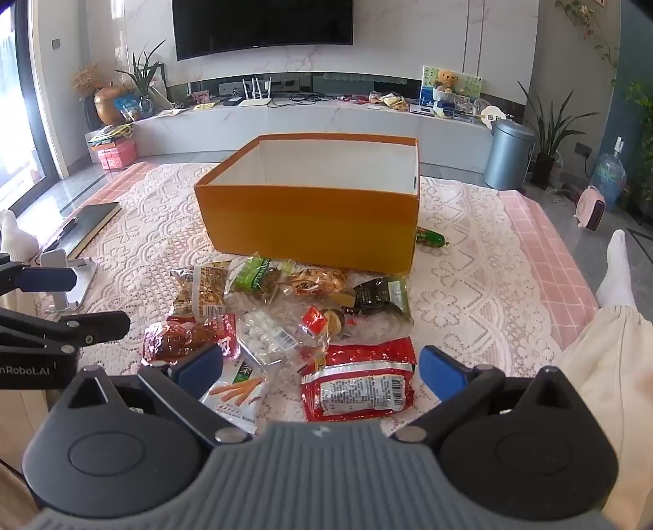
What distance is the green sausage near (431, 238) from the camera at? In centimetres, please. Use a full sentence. The green sausage near (431, 238) has a depth from the camera of 45.1 cm.
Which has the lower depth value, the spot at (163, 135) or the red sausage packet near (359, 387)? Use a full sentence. Of the spot at (163, 135) and the red sausage packet near (359, 387), nearest the camera position is the red sausage packet near (359, 387).
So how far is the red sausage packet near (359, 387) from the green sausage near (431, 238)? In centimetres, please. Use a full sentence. In the real scene, the red sausage packet near (359, 387) and the green sausage near (431, 238) are separated by 27.4 cm, point to point.
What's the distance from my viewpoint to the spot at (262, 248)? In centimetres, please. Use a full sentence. Looking through the camera, the spot at (262, 248) is about 41.6 cm away.
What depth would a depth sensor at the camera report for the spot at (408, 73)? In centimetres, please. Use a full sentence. The distance from the camera to the spot at (408, 73) is 152.6 cm.
